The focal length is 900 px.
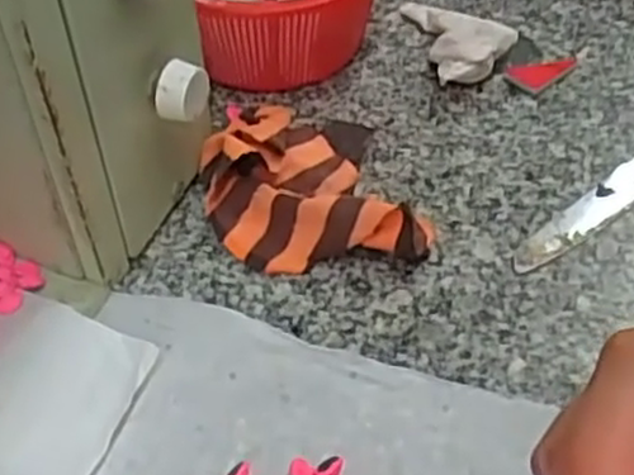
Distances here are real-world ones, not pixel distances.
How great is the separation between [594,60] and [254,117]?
200 mm

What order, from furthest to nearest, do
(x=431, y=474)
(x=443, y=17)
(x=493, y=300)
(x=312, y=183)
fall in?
(x=443, y=17) → (x=312, y=183) → (x=493, y=300) → (x=431, y=474)

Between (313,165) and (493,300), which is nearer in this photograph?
(493,300)

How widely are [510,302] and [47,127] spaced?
21.2 cm

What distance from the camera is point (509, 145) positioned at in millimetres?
475

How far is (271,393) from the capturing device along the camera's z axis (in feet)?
1.220

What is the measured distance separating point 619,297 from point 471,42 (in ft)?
0.559

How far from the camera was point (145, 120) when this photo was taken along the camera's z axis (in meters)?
0.398

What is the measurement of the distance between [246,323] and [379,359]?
0.192 ft

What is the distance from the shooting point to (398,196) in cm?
45.6

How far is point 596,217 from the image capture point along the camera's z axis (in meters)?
0.439

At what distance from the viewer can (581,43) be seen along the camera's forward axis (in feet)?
1.748

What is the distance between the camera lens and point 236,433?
0.361 m

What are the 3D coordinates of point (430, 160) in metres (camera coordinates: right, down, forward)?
(0.059, -0.040, 0.470)

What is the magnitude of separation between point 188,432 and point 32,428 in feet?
0.200

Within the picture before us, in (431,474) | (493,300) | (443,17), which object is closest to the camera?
(431,474)

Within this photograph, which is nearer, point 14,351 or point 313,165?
point 14,351

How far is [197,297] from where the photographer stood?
41.4 cm

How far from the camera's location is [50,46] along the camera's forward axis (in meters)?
0.309

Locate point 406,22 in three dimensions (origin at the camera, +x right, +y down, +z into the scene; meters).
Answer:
(0.054, -0.131, 0.550)

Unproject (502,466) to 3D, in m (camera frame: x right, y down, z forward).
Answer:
(0.071, 0.088, 0.351)

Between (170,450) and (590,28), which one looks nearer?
(170,450)

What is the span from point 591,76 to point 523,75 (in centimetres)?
3.9
